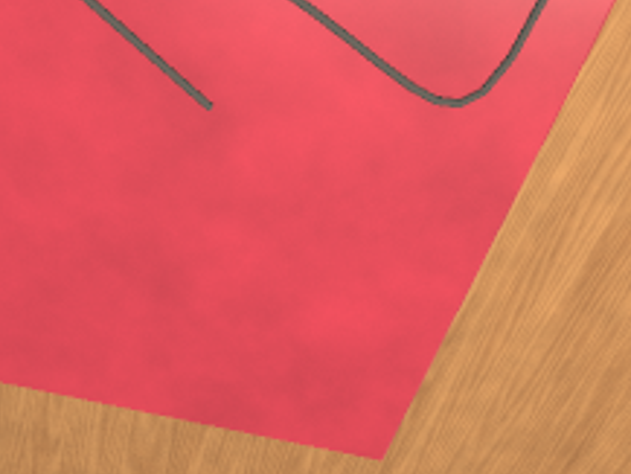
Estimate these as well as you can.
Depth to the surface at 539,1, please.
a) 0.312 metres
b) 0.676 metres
a
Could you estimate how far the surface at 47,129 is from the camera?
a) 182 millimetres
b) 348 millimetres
b
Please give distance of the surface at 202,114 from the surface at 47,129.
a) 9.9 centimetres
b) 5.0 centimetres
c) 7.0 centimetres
c
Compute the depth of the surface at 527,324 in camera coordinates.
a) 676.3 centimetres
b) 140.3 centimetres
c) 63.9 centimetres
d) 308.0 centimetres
b
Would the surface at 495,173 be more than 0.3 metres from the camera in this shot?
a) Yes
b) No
a
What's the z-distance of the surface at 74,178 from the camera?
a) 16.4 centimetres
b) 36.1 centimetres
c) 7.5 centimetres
b
